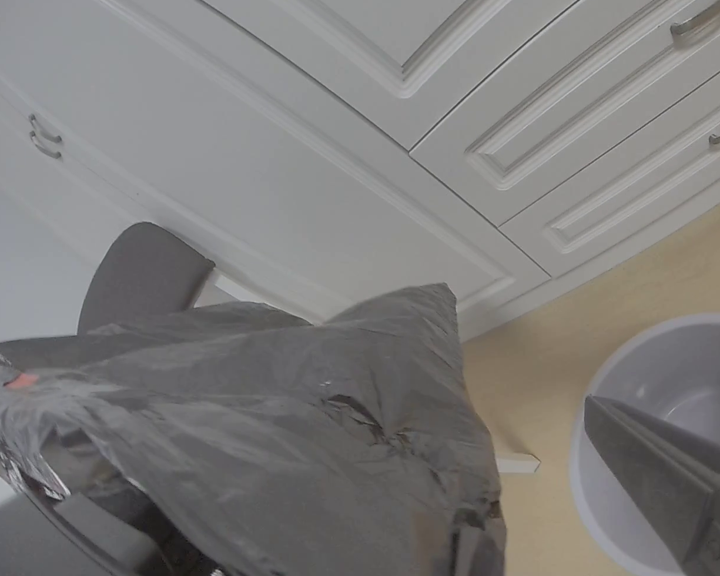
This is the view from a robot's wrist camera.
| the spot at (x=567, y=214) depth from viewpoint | 37.7 centimetres |
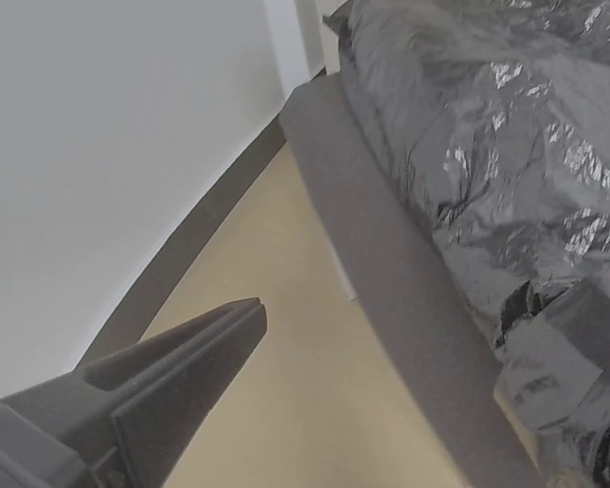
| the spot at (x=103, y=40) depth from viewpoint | 46.7 centimetres |
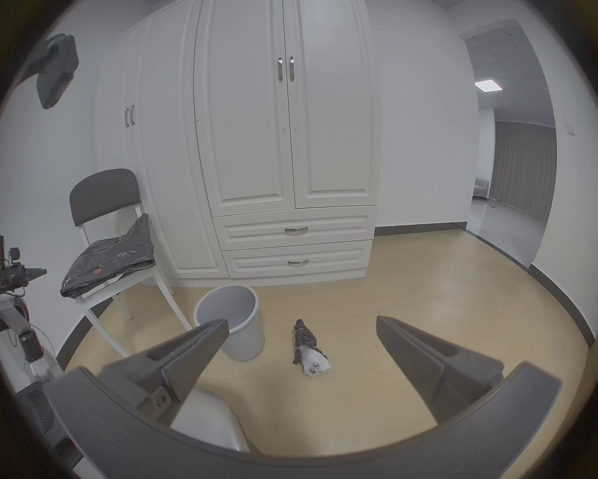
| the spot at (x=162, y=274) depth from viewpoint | 78.1 centimetres |
